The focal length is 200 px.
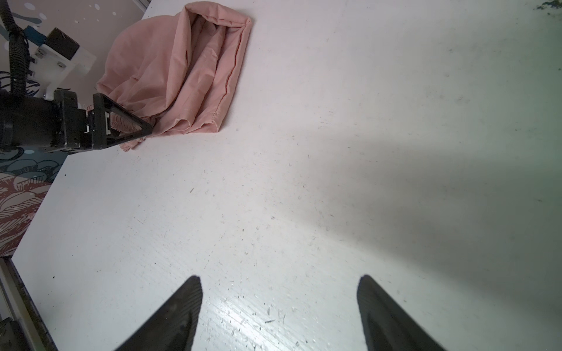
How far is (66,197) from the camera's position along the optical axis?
0.421 metres

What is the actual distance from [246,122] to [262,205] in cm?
11.9

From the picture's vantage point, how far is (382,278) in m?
0.173

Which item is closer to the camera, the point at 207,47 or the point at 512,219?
the point at 512,219

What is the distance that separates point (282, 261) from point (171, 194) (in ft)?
0.661

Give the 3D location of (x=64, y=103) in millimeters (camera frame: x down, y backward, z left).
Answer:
(-77, -235, 257)

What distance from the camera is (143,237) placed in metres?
0.300

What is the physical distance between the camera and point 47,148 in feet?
0.835

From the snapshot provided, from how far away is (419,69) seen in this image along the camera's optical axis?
0.213 m

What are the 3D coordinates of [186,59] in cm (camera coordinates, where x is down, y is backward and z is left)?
(-18.5, -34.5, 16.4)

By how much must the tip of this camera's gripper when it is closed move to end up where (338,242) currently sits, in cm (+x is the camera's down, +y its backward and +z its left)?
(1.4, -10.0, -5.8)

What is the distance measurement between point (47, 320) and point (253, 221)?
0.412 m

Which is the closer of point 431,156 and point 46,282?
point 431,156

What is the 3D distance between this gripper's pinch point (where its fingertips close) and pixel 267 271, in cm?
12.9

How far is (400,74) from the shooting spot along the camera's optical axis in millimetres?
219

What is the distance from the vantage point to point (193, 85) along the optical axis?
32.9 centimetres

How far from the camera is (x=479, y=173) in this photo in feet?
0.551

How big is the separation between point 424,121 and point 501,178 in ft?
0.241

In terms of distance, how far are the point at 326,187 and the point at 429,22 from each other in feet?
0.691

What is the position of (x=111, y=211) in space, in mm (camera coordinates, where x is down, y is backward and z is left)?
(65, -348, 298)

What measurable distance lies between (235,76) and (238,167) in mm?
146

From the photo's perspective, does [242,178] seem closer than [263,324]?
No

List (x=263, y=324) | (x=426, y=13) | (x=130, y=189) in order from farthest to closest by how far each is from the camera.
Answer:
(x=130, y=189), (x=426, y=13), (x=263, y=324)

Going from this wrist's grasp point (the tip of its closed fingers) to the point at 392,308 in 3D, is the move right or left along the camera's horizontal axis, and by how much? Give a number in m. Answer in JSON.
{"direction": "right", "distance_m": 0.042}

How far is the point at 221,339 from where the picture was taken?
0.212 metres

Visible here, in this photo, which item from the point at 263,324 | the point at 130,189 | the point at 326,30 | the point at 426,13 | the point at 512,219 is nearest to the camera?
the point at 512,219

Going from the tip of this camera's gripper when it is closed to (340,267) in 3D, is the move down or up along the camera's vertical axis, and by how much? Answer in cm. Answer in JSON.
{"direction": "down", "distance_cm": 3.4}
